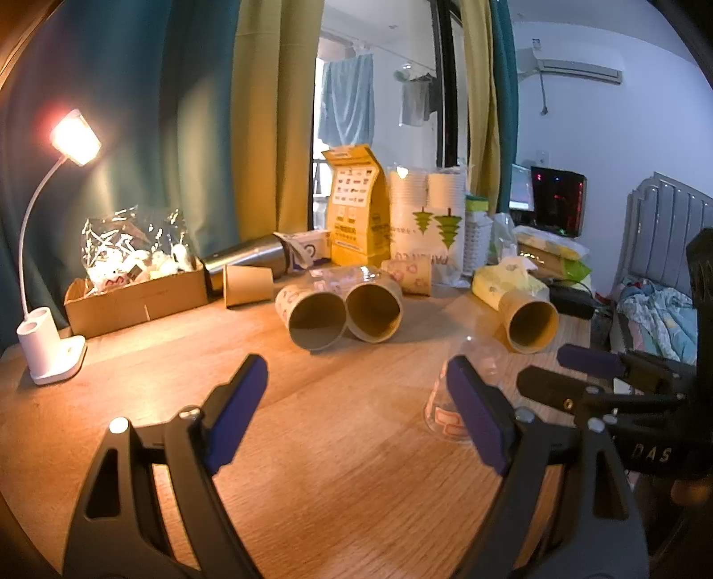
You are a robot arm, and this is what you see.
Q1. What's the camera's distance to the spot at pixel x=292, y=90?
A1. 16.4 inches.

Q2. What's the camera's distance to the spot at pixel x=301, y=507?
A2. 5.3 inches.

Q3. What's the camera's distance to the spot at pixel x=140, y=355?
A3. 10.3 inches.

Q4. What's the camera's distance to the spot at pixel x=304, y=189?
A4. 21.7 inches.

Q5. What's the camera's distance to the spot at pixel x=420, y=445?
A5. 7.4 inches.

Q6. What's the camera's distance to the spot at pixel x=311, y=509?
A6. 5.2 inches.

